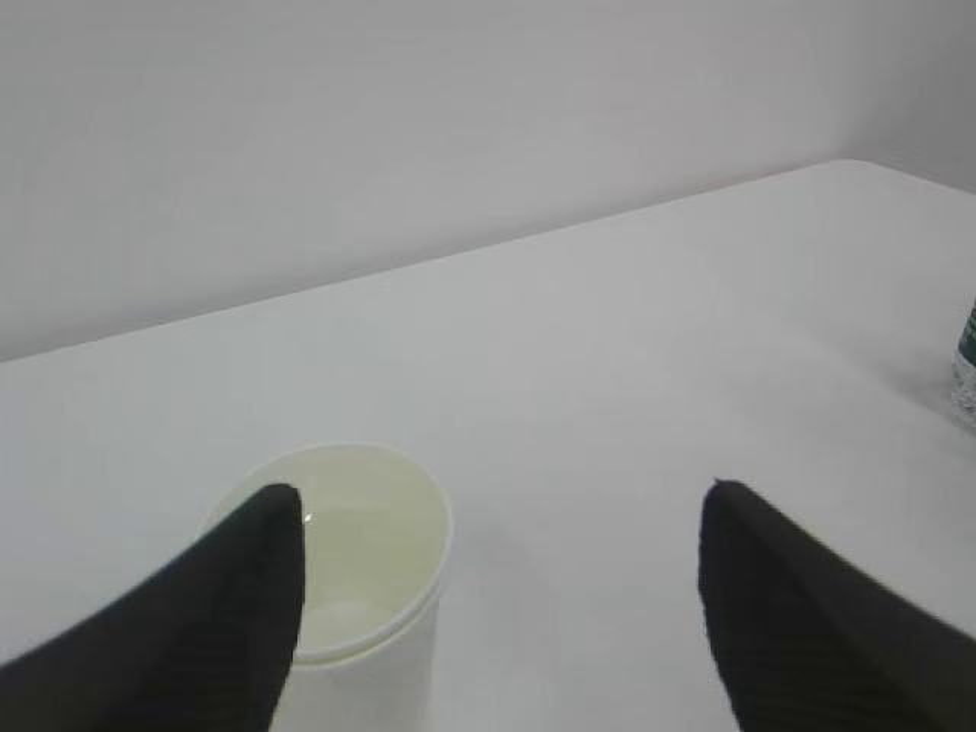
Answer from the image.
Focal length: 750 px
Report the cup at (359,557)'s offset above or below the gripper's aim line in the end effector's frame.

8.0 cm down

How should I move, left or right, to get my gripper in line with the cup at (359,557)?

left

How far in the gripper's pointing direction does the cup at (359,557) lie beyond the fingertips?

10.7 cm

